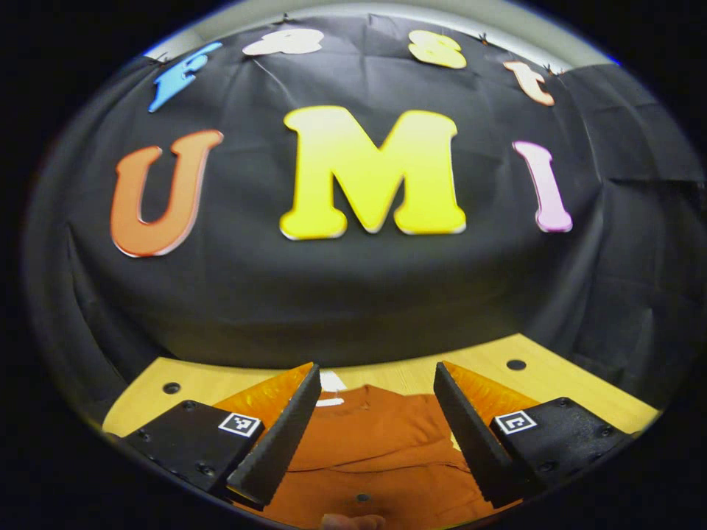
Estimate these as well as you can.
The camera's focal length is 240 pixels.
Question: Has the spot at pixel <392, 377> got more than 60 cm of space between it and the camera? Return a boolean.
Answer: false

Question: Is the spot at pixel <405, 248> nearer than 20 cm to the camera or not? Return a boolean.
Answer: false

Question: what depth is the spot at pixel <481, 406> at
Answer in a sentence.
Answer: It's about 7.4 cm away.

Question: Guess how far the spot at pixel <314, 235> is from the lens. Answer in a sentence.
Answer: Its depth is about 38.4 cm.

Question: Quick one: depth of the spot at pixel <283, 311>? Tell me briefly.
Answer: Close to 40.3 cm.

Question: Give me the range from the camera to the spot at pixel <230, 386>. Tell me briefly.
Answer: Around 39.5 cm.

